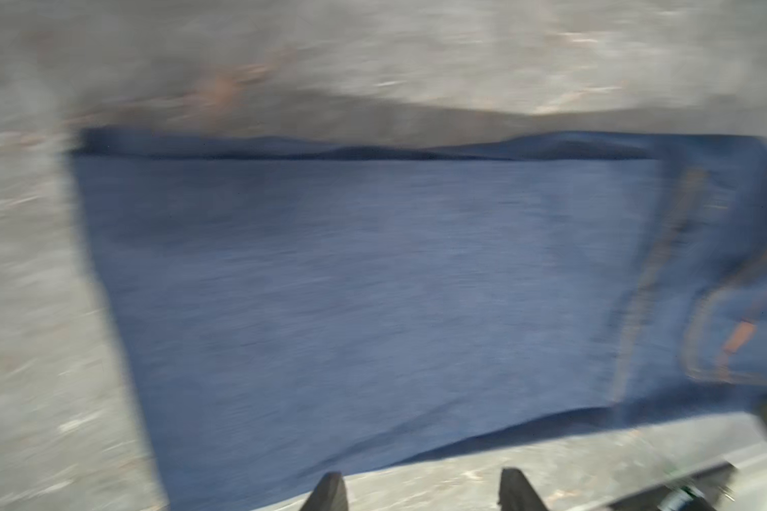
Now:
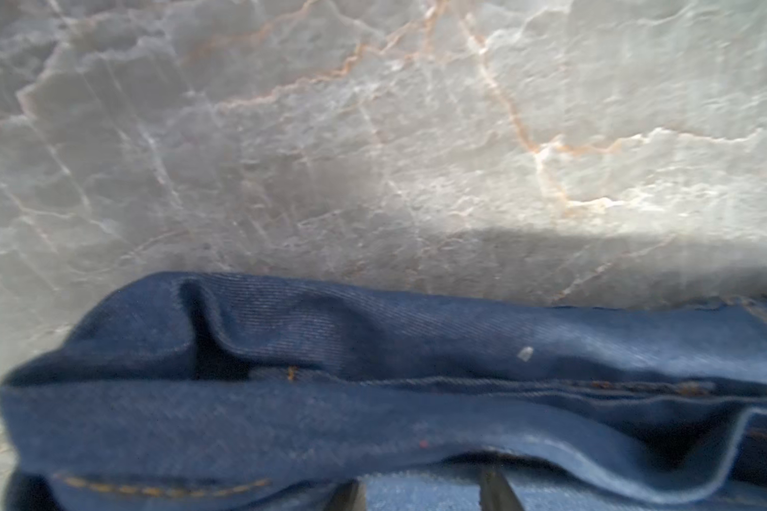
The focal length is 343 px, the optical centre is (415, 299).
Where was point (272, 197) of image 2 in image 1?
out of view
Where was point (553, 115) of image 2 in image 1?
out of view
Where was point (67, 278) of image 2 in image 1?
out of view
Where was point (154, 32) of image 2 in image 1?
out of view
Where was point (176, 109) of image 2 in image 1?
out of view
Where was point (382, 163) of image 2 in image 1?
out of view
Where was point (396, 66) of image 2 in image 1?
out of view
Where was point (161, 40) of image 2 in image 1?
out of view
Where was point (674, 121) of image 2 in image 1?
out of view
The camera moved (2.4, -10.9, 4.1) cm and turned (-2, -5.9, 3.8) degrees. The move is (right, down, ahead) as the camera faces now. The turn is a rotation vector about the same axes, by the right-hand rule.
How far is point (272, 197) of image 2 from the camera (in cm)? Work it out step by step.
In image 1: out of view, so can't triangulate
Estimated depth ~ 10.5 cm
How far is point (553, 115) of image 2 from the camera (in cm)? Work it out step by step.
In image 1: out of view, so can't triangulate
Estimated depth ~ 11.6 cm
